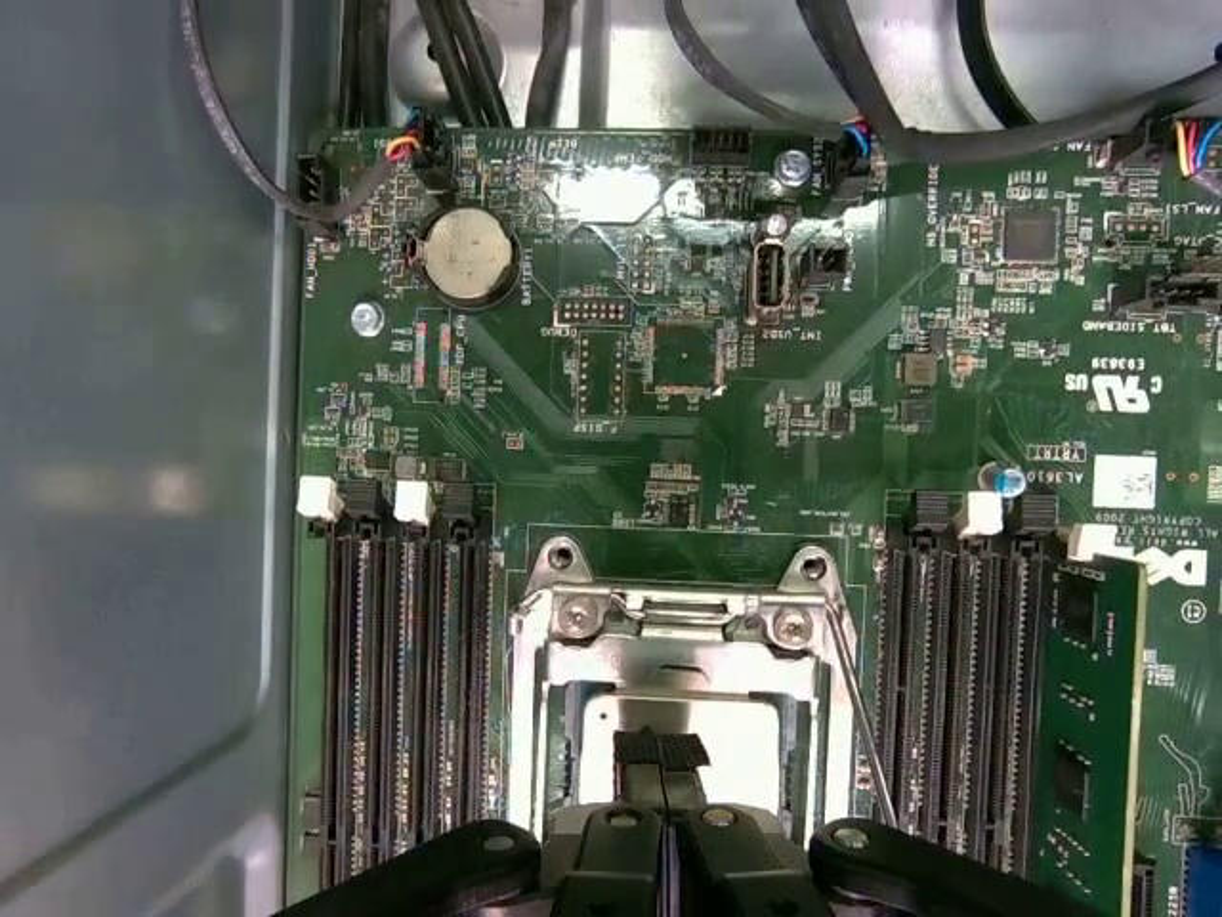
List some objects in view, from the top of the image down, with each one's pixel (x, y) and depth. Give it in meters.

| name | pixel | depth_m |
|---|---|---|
| black cable | [474, 37] | 0.181 |
| black cable | [380, 44] | 0.186 |
| black cable | [443, 46] | 0.180 |
| black cable | [350, 48] | 0.185 |
| black cable | [984, 67] | 0.167 |
| black cable | [547, 83] | 0.183 |
| black cable | [982, 142] | 0.156 |
| green motherboard | [990, 396] | 0.164 |
| black RAM slot | [923, 560] | 0.163 |
| black RAM slot | [1039, 564] | 0.158 |
| black RAM slot | [986, 574] | 0.160 |
| black RAM slot | [470, 577] | 0.169 |
| black RAM slot | [892, 616] | 0.164 |
| black RAM slot | [963, 644] | 0.162 |
| black RAM slot | [384, 652] | 0.171 |
| black RAM slot | [337, 751] | 0.172 |
| black RAM slot | [428, 755] | 0.172 |
| black RAM slot | [934, 816] | 0.164 |

